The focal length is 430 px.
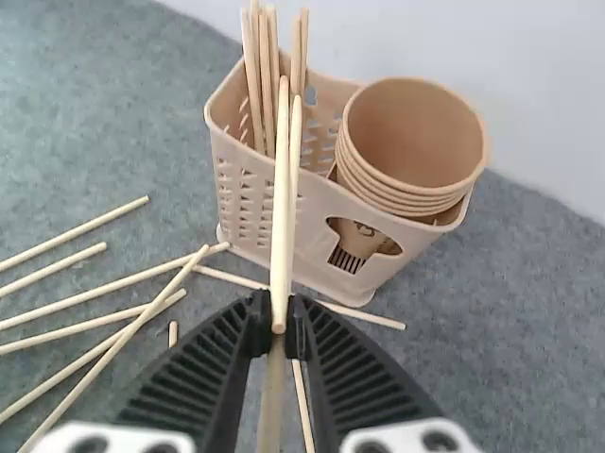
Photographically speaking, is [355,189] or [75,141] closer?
[355,189]

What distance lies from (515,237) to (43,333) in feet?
1.346

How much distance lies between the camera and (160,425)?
0.079 metres

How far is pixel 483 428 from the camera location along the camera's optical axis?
0.330m

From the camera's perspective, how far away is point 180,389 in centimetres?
8.8

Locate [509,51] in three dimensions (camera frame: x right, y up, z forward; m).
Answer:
(0.162, 0.145, 0.352)

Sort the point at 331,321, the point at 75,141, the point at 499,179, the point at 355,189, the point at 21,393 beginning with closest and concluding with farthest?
the point at 331,321, the point at 355,189, the point at 21,393, the point at 75,141, the point at 499,179

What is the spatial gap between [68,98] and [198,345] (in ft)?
1.276

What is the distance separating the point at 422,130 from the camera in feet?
0.809

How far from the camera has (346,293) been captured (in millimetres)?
341

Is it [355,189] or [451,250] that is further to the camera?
[451,250]

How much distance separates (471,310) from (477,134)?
0.672 feet

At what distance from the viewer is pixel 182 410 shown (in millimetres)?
82

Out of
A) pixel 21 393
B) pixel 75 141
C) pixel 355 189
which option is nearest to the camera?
pixel 355 189

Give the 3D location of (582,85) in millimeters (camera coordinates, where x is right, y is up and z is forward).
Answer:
(220, 115, 346)

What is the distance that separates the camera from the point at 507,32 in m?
0.340

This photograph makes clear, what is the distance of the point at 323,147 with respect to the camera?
0.995 feet

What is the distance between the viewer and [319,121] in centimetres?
28.4

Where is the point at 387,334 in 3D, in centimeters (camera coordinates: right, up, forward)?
(6.2, -8.8, 35.0)

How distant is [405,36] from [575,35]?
0.133m

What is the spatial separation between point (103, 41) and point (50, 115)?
0.342 feet

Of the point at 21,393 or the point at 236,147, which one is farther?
the point at 21,393

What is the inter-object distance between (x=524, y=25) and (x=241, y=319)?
1.096 feet
